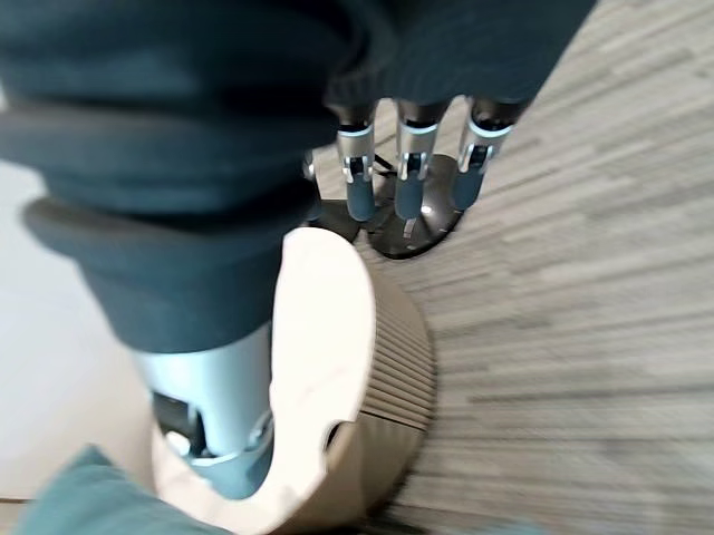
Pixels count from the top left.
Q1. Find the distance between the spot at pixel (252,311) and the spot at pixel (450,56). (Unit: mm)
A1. 57

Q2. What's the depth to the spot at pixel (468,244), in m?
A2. 0.87

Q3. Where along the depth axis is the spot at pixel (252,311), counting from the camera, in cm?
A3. 6

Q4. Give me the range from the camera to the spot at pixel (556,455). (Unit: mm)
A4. 587

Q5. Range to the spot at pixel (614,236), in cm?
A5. 68

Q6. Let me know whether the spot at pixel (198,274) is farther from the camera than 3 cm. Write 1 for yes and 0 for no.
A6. 1

